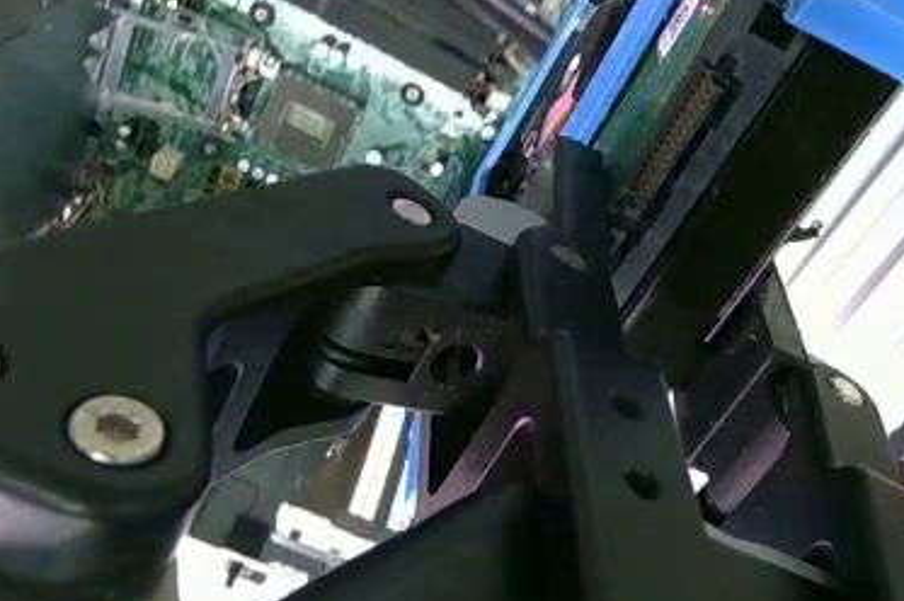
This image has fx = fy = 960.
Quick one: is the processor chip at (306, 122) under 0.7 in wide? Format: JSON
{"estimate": false}
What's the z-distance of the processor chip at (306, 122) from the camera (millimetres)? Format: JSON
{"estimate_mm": 454}
